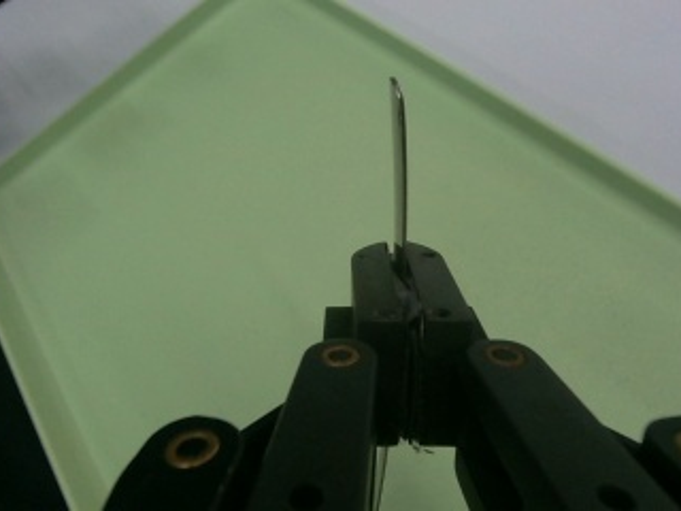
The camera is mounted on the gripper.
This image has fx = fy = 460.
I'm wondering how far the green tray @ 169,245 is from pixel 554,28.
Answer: 9.5 inches
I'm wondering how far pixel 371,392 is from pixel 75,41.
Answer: 16.1 inches
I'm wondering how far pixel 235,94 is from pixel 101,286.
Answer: 5.5 inches
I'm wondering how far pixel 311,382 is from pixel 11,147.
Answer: 14.2 inches
